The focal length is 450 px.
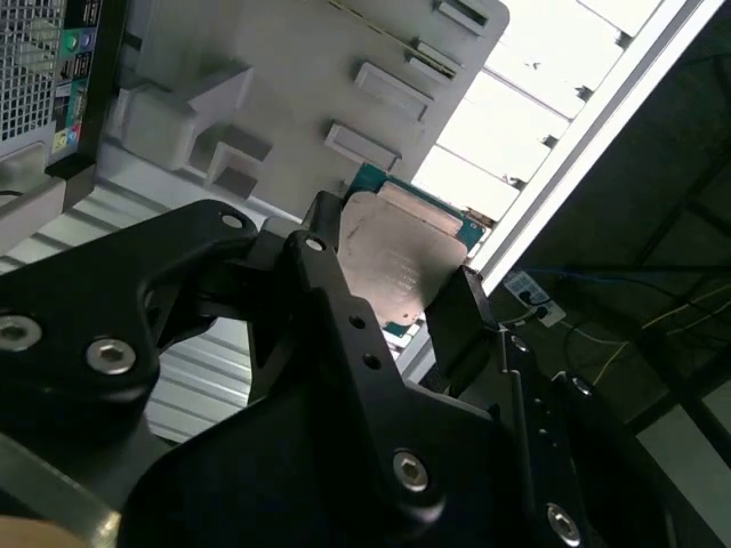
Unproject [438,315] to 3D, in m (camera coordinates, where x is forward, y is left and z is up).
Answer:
(0.154, -0.025, -0.015)

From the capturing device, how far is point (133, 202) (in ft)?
1.26

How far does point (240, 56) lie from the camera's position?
0.32 m

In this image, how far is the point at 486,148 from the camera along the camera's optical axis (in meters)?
0.35

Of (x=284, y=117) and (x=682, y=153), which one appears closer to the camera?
(x=284, y=117)

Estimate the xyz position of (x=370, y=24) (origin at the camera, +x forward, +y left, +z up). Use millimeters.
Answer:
(299, -5, 164)

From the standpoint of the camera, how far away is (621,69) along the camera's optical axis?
1.047ft

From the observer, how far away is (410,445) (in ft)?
0.22

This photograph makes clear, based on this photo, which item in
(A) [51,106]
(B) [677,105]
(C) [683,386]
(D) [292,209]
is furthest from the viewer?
(C) [683,386]

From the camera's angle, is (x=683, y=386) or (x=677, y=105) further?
(x=683, y=386)

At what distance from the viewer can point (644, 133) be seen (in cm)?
111.5

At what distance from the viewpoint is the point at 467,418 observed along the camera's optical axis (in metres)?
0.09

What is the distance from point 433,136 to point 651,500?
293 millimetres

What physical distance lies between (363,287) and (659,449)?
6.295 ft

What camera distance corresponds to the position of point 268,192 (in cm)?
36.8

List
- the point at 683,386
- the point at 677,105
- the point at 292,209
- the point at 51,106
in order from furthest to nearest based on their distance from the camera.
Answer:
the point at 683,386, the point at 677,105, the point at 292,209, the point at 51,106

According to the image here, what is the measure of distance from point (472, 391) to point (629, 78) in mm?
312

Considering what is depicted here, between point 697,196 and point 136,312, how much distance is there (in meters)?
1.47

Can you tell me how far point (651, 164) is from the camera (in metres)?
1.16

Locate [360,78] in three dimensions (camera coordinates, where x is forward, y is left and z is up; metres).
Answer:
(0.310, 0.002, 0.132)

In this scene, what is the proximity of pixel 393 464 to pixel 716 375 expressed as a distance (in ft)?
6.14

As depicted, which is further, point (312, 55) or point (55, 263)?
point (312, 55)

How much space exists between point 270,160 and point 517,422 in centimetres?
30.9
